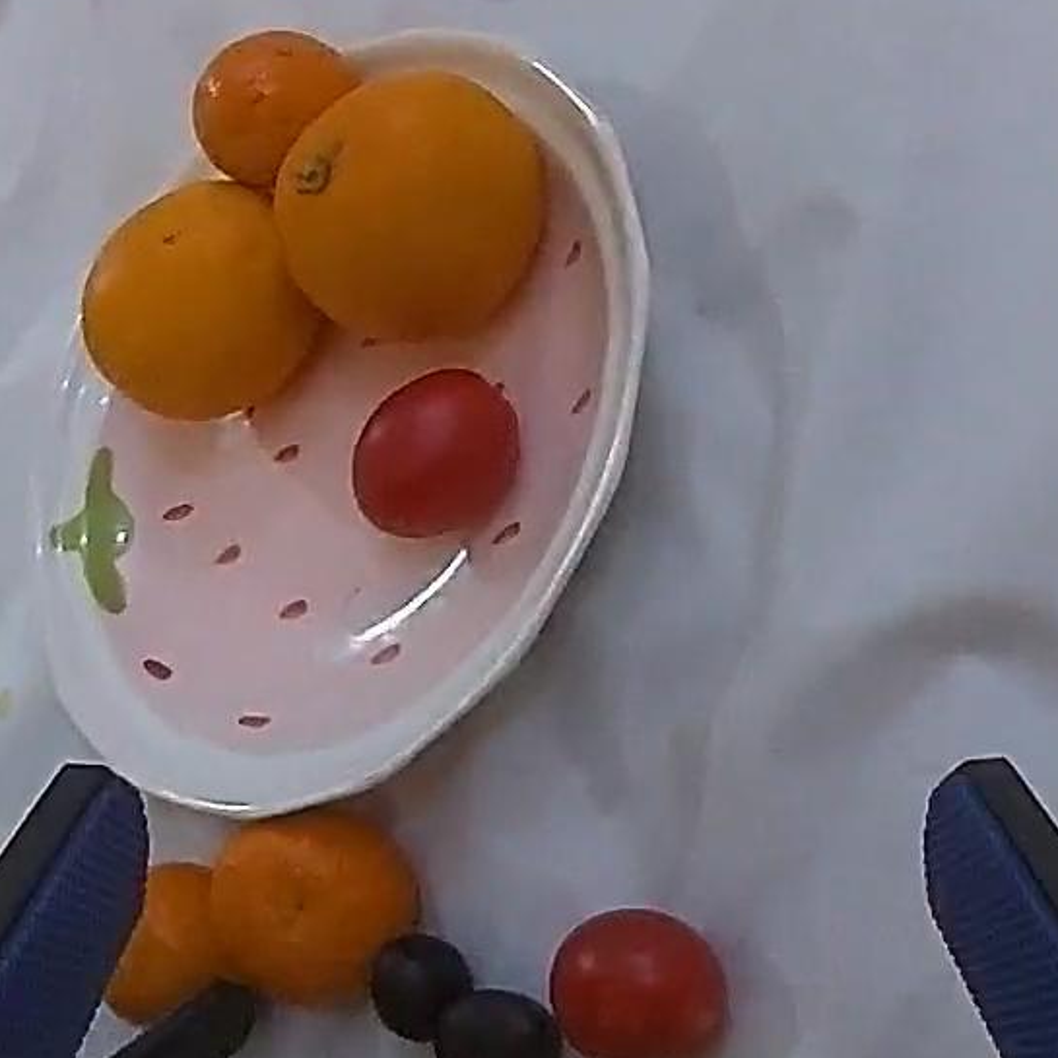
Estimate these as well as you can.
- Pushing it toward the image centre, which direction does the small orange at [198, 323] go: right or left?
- Right
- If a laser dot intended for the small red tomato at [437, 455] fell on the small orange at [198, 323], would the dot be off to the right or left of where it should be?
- Left
